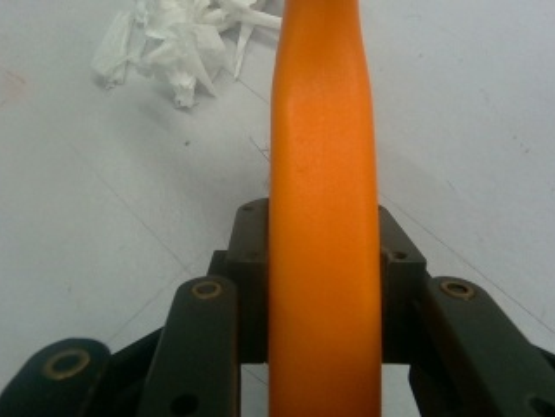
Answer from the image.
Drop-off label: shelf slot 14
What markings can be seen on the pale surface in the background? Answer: It has thin, dark straight lines running across it.
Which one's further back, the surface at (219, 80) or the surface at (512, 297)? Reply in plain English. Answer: Between the surface at (219, 80) and the surface at (512, 297), the one lying at greater depth is the surface at (219, 80).
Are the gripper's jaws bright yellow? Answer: No, they're black or very dark.
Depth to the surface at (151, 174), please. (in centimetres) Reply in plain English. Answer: Looking through the camera, the surface at (151, 174) is about 19.4 centimeters away.
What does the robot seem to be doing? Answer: Gripping or picking up an object
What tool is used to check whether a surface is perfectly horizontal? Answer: A spirit level
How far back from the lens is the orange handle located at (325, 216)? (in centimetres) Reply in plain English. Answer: In camera coordinates, the orange handle located at (325, 216) has a depth of 7.4 centimeters.
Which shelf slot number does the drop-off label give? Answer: Slot 14
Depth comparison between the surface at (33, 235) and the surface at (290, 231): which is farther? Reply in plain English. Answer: From the camera's viewpoint, the farther of the surface at (33, 235) and the surface at (290, 231) is the surface at (33, 235).
